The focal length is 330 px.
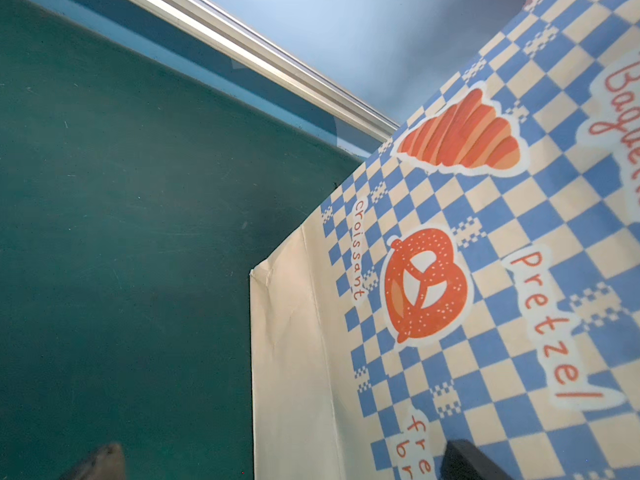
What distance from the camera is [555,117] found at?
140 mm

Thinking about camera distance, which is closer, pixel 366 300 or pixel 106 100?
pixel 366 300

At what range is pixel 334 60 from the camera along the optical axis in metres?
0.48

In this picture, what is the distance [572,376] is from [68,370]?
0.786ft

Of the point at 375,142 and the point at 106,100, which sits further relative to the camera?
the point at 375,142

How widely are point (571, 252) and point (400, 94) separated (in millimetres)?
498

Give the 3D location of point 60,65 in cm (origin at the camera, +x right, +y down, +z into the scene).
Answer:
(-23.6, -14.8, 28.1)

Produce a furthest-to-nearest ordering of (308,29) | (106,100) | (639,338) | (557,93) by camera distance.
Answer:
(308,29), (106,100), (557,93), (639,338)

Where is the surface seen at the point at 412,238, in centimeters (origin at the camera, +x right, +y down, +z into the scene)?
(4.6, 0.0, 17.4)

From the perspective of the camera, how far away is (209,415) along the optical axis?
22.2 centimetres

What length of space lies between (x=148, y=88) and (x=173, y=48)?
0.223 ft

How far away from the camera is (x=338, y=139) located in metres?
0.54

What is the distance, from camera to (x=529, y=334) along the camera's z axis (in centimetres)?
12.3

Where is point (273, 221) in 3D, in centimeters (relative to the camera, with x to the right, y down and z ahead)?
(-5.2, -1.9, 36.1)

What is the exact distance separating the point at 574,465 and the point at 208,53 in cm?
44.2

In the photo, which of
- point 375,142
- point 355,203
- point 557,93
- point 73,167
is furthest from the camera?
point 375,142

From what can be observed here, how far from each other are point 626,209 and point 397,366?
0.10 metres

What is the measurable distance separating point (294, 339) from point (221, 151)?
0.23 m

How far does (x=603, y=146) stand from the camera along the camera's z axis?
0.12 m

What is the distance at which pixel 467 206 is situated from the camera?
0.16 meters

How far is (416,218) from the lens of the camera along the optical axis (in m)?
0.18

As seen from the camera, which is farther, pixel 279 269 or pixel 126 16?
pixel 126 16

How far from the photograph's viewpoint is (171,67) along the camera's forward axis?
37.8 centimetres
